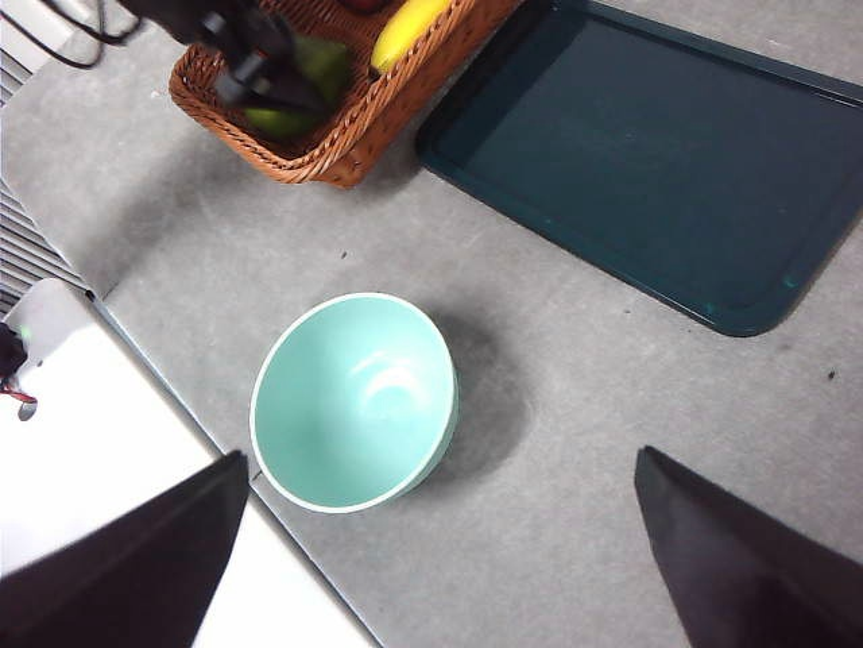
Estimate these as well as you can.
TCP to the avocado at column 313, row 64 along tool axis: 385 millimeters
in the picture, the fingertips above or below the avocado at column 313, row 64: below
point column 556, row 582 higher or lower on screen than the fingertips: lower
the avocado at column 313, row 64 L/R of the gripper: left
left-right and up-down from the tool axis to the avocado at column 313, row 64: 95 millimeters left, 87 millimeters up
